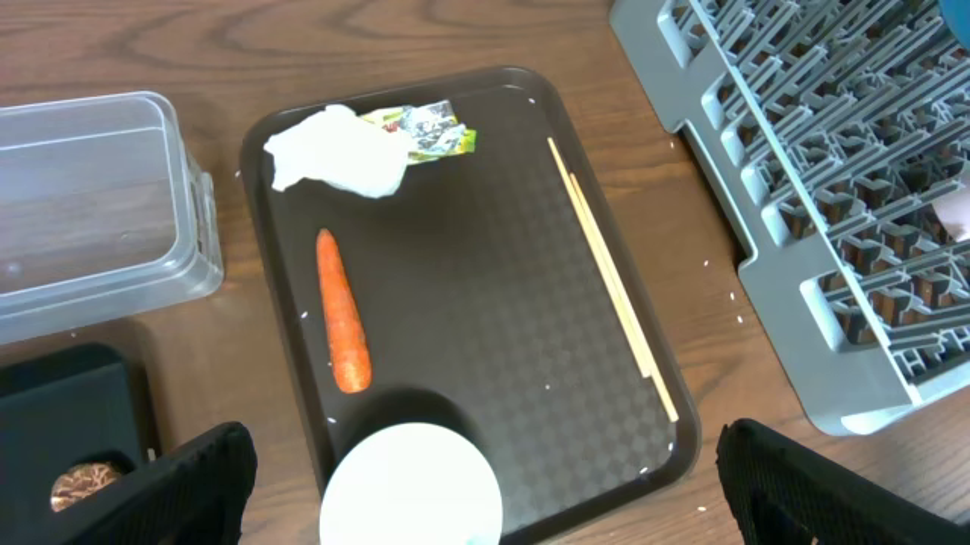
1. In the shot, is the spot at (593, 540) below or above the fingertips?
The spot at (593, 540) appears below the fingertips in the shot.
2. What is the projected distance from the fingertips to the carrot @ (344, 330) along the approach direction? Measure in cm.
Still 24.8cm.
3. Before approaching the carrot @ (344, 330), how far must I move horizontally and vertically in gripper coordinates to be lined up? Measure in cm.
It's 11.0cm left and 13.3cm down.
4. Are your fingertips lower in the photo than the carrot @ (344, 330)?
Yes.
